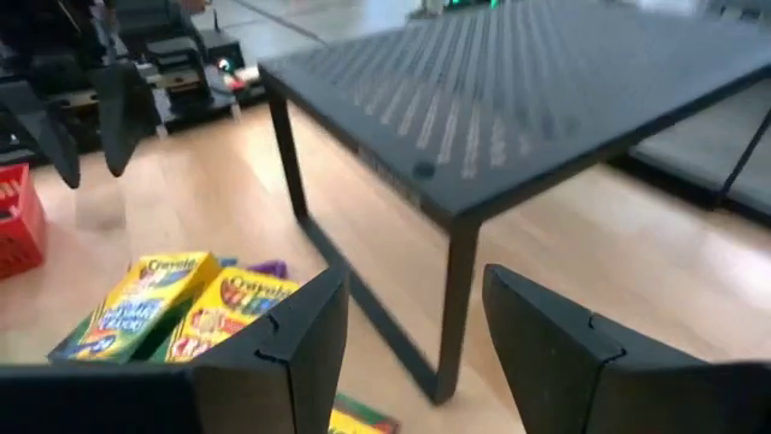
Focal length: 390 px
What's the spacing between the jaw tips and the yellow-and-green crayon box located at [122, 333] in mm?
=> 241
